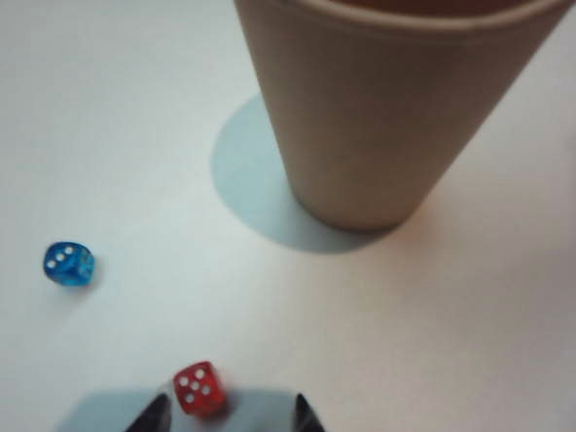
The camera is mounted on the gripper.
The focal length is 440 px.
The arm must reach the blue die at (68, 262), starting from the red die at (198, 388); which direction across the image is that, right or left?

Left

To touch the red die at (198, 388) and then the blue die at (68, 262), should the gripper travel to the right or left?

Left

